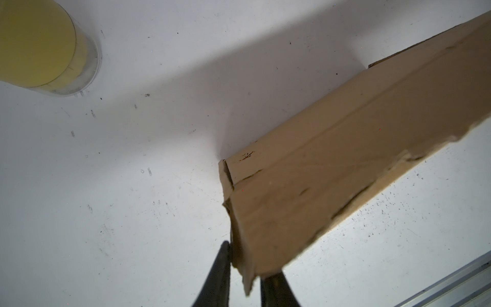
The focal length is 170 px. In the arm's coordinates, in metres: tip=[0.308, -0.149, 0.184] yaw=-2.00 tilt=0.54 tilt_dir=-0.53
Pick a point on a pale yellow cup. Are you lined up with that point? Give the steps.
Pale yellow cup: pixel (50, 59)
Going straight down, the gripper lands at: (243, 249)
Offset right in the image: about -0.214 m
Offset up in the image: about 0.157 m
Image right, in the arm's axes = (cos(yaw), sin(yaw)) = (cos(-2.00), sin(-2.00)) = (-0.416, -0.909)
Image up, in the arm's axes = (-sin(yaw), cos(yaw)) = (0.909, -0.416)
Move = offset right * image right + offset up * image up = -0.214 * (-0.416, -0.909) + 0.157 * (0.909, -0.416) = (0.232, 0.129) m
New position = tip + move = (0.308, -0.149) + (0.232, 0.129) = (0.540, -0.020) m
Distance to move = sqrt(0.232^2 + 0.129^2) = 0.265 m
Lined up (within 0.02 m)? 0.265 >= 0.02, so no
